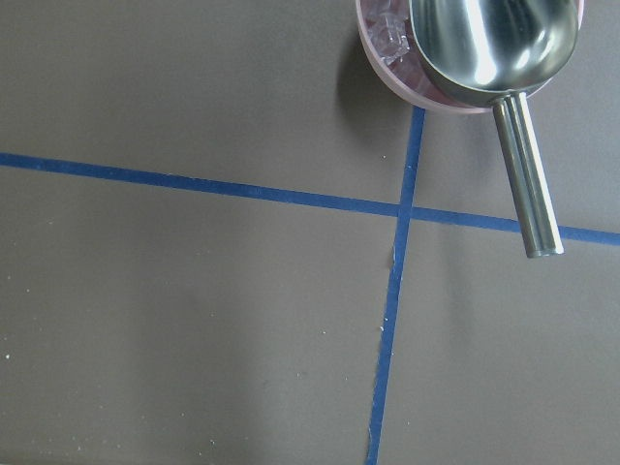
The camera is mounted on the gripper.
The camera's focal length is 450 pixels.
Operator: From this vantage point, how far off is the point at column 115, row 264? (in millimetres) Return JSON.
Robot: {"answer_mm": 351}
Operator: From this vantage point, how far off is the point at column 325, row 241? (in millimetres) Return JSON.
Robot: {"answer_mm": 357}
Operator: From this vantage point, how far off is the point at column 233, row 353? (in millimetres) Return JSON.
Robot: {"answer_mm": 356}
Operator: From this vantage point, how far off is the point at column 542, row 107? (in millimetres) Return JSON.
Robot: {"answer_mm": 362}
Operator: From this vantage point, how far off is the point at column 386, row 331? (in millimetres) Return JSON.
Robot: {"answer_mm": 361}
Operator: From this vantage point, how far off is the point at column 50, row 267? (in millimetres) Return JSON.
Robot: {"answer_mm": 349}
